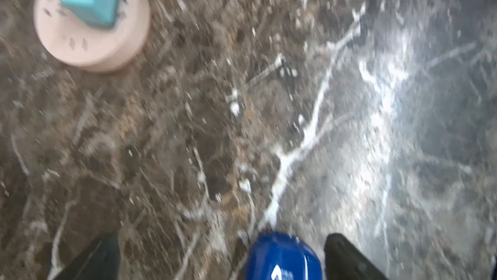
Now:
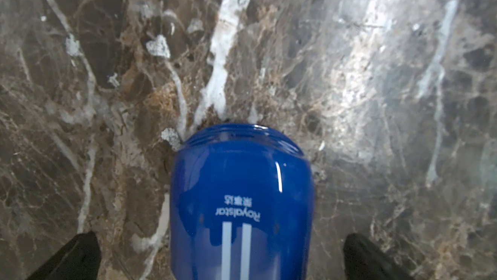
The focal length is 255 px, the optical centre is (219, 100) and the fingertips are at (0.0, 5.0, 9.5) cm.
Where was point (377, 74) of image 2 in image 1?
[353, 218]
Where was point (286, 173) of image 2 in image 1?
[310, 264]
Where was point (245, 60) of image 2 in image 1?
[288, 200]
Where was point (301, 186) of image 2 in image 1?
[317, 273]
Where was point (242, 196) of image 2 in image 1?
[288, 271]
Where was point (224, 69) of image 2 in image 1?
[277, 202]
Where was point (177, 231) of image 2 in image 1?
out of view
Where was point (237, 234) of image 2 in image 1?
out of view
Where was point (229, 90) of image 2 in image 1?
[279, 214]
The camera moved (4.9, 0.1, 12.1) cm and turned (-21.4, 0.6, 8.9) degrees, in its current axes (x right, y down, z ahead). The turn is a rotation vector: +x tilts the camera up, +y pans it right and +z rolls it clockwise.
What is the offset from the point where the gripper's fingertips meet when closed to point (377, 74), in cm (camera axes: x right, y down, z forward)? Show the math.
Match in image 1: (353, 218)
Lens distortion: small
With the camera's turn undone = (353, 218) rotated by (21.4, -0.6, -8.9) degrees = (348, 96)
Disparity in x = 348 - 377 = -29 px
Pixels from centre = 348 - 219 = 129 px
Depth = (focal length * move right - pixels from centre * move ahead) / disparity = (255 * 4.9 - 129 * 12.1) / (-29) = (1249.5 - 1560.9) / (-29) = -311.4 / (-29) = 10.7 cm
Right of the camera = (x - centre x) * depth / focal length = (377 - 219) * 10.7 / 255 = 6.6 cm
Down from the camera = (y - centre y) * depth / focal length = (74 - 100) * 10.7 / 255 = -1.1 cm
Offset = (right, down, depth) - fingertips = (6.6, -1.1, 10.7) - (0.0, 5.0, 9.5) = (6.6, -6.1, 1.2) cm
If I closed now, would that point be between the fingertips? no
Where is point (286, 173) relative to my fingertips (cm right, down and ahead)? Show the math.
Match in image 1: (310, 264)
Lens distortion: small, but non-square pixels can throw off triangulation
Depth ≈ 8.7 cm
Right of the camera ≈ 2.3 cm
Down from the camera ≈ 2.3 cm
Offset = (right, down, depth) - fingertips = (2.3, 2.3, 8.7) - (0.0, 5.0, 9.5) = (2.3, -2.7, -0.8) cm
If I closed now, would that point be between the fingertips? no
